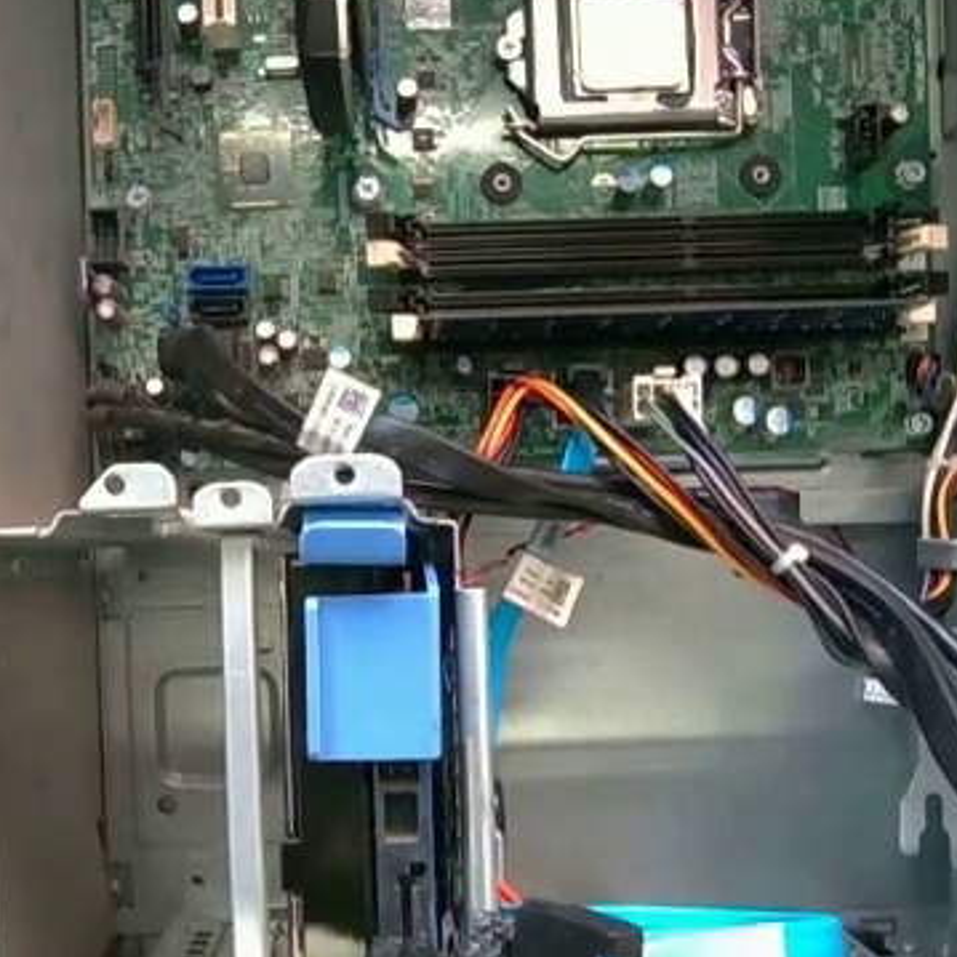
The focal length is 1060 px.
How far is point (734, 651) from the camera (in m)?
0.324
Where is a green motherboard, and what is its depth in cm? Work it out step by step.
Pixel: (217, 174)
Endpoints: (89, 190), (929, 190)
Apparent size = 929 - 89 = 840 px
Actual size ≈ 24.4 cm
Distance from the camera = focal length × actual size / apparent size = 1060 × 24.4 / 840 = 30.8 cm
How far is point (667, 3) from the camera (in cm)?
30.0
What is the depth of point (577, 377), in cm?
29.5
